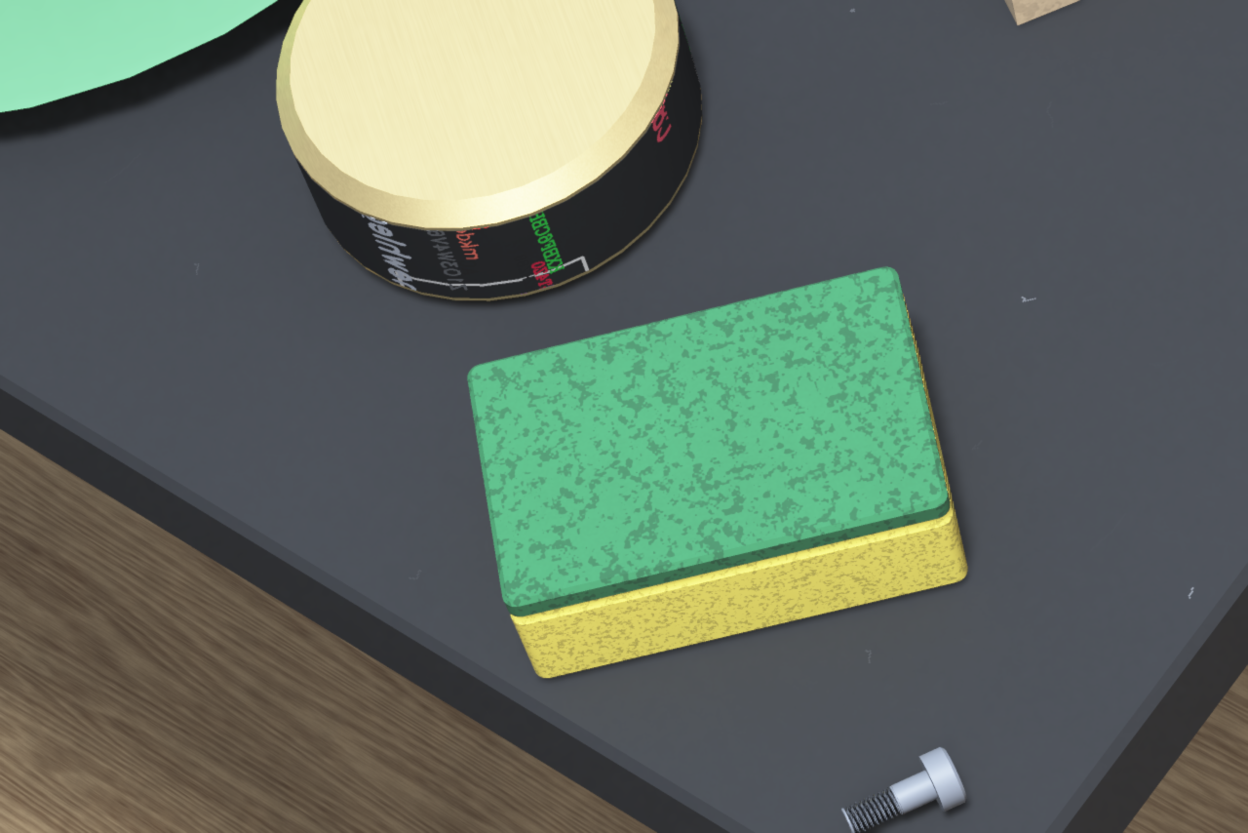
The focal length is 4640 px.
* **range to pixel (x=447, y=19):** 0.956m.
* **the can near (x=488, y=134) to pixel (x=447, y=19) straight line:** 0.032m.
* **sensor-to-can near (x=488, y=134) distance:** 0.939m.
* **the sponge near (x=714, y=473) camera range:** 0.889m.
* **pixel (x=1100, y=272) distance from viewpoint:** 0.934m.
